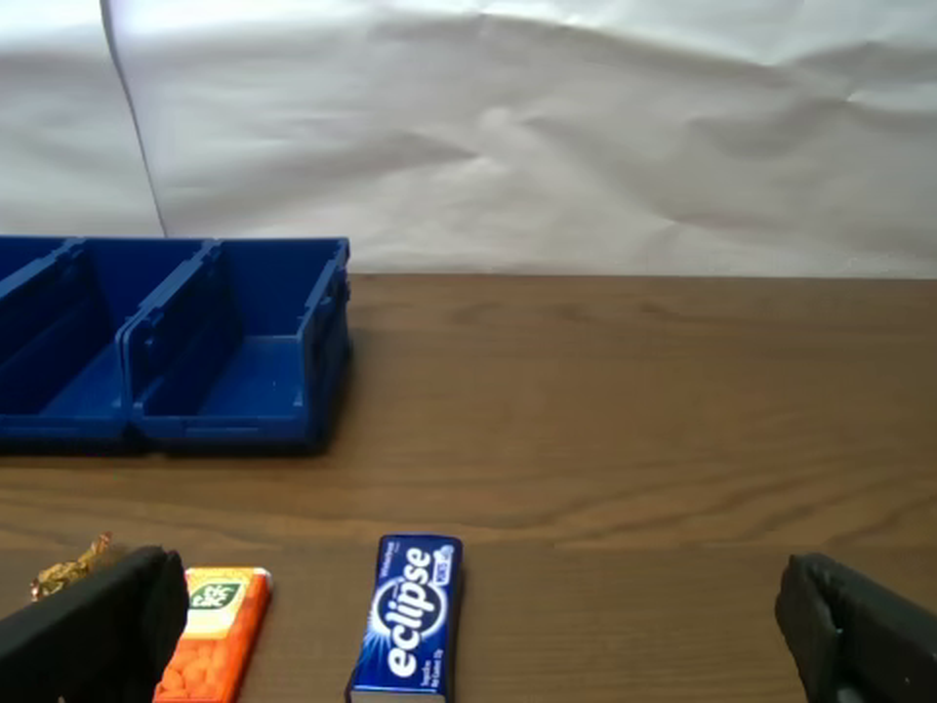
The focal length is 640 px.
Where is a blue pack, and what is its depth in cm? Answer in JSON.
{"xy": [410, 621], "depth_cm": 25.2}
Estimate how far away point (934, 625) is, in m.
0.072
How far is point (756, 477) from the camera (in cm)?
36.8
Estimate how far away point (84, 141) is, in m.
0.534
